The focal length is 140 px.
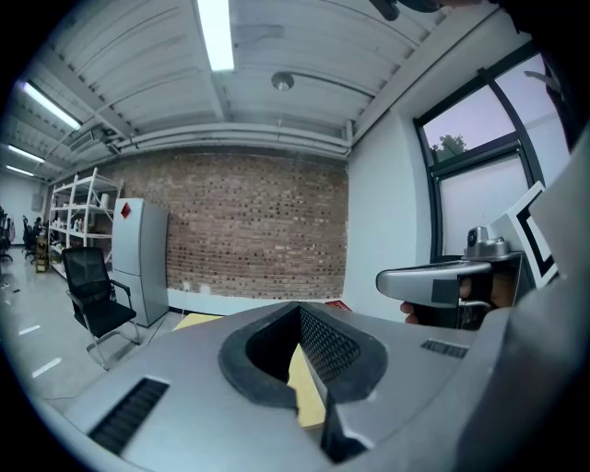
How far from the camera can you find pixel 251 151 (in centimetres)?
176.3

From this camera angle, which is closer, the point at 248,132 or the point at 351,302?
the point at 248,132

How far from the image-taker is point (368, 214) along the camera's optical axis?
1.57 m

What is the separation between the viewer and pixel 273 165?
1823 mm

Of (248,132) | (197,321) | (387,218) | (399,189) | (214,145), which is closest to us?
(197,321)

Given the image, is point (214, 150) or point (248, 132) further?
point (214, 150)

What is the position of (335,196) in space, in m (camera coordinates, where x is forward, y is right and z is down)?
(1.985, 0.554, -0.558)

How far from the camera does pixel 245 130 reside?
144.1 cm

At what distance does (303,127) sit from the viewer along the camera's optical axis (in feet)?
5.80

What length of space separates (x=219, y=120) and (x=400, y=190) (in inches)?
87.51

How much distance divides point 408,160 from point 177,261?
2867mm

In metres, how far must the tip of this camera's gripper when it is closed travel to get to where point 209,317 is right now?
0.82

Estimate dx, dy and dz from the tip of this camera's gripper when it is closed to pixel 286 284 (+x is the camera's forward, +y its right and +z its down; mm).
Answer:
(1712, -163, 625)

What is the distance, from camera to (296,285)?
184.7 cm

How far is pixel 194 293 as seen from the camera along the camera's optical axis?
5.149 feet

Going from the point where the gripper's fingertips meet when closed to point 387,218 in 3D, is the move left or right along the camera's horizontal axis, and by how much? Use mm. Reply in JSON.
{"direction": "right", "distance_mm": 898}

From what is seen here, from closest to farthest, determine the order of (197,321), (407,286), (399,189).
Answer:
(407,286), (197,321), (399,189)

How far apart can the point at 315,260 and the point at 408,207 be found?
1.29 metres

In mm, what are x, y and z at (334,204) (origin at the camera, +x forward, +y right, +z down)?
(1980, 535, -445)

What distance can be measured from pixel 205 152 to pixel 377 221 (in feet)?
8.08

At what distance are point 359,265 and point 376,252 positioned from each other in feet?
1.14

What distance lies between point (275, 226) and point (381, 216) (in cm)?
127.7

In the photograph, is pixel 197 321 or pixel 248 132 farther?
pixel 248 132

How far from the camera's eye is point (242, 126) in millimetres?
1338

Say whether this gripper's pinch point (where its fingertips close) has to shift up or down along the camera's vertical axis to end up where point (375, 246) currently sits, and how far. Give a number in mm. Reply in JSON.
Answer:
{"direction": "down", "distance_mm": 81}

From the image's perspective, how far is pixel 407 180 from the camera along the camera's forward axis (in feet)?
3.29

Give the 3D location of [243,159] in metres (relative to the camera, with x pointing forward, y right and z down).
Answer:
(1.743, -0.754, -1.059)
